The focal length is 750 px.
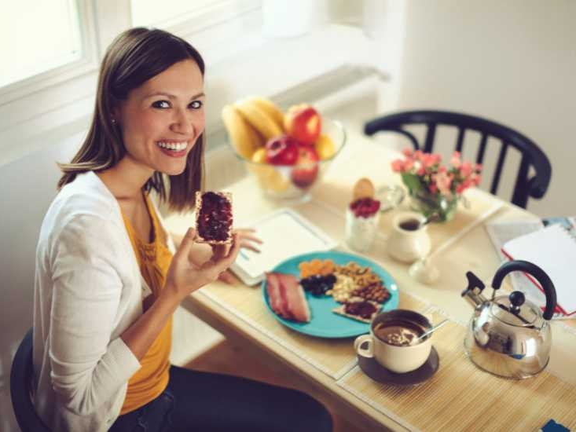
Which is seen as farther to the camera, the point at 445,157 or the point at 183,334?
the point at 445,157

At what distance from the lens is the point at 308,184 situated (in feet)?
6.49

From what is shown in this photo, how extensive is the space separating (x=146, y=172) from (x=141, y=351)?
363 mm

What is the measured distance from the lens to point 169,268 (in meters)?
1.43

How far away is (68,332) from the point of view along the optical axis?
1301 millimetres

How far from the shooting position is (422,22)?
2.70 metres

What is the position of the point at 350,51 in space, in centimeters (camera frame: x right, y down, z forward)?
(22, -57, 260)

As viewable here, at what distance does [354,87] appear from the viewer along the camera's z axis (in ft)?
8.65

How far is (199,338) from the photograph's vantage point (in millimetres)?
2551

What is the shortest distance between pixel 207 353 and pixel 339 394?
1245 millimetres

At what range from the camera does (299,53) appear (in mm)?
2402

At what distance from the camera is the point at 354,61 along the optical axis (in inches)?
103

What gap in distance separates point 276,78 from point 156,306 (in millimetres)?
1131

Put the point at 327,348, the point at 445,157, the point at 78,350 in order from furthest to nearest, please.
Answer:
1. the point at 445,157
2. the point at 327,348
3. the point at 78,350

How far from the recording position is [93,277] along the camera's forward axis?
131 centimetres

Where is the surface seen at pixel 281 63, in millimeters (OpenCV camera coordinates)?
(-20, -478, 2355)

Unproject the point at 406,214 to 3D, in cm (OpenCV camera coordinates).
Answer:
(29, 0, 182)

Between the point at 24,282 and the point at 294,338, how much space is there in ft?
2.42

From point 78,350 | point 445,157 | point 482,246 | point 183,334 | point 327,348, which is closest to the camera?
point 78,350

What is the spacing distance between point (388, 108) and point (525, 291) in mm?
1324

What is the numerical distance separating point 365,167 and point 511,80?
75 centimetres

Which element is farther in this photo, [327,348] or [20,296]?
[20,296]

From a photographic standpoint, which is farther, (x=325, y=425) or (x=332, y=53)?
(x=332, y=53)
